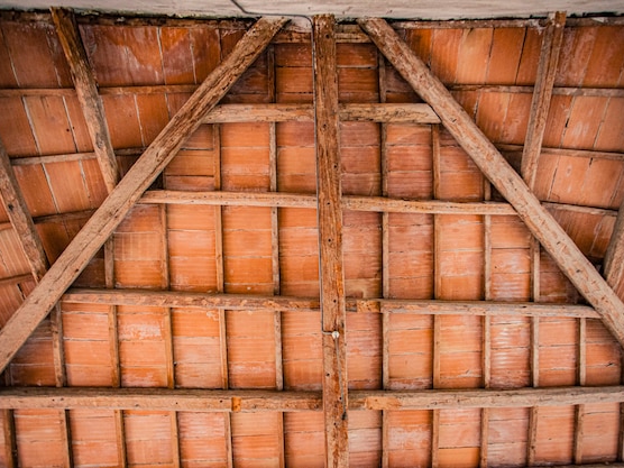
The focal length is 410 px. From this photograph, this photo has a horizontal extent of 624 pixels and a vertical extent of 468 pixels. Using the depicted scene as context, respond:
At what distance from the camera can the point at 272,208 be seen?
13.6ft

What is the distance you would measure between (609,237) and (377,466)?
3.39 m

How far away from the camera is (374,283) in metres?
4.24

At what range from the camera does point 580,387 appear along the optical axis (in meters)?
4.20

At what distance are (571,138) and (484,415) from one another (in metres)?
2.99

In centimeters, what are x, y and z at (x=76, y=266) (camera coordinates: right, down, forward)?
(-216, 30, 383)

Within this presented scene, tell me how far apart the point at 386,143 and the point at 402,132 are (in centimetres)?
19

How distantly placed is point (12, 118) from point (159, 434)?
3408 mm

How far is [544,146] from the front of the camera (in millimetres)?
3997

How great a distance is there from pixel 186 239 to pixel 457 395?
3.18 meters

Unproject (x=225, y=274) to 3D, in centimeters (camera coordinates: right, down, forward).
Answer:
(-90, 42, 426)

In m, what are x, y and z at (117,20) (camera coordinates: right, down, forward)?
(-1.74, -1.91, 3.71)

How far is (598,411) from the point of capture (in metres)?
4.34

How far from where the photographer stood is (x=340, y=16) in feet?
11.8

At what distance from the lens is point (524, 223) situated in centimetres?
411

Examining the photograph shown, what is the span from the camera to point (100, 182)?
410 cm

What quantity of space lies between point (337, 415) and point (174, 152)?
2757mm

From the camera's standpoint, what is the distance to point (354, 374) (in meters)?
4.30
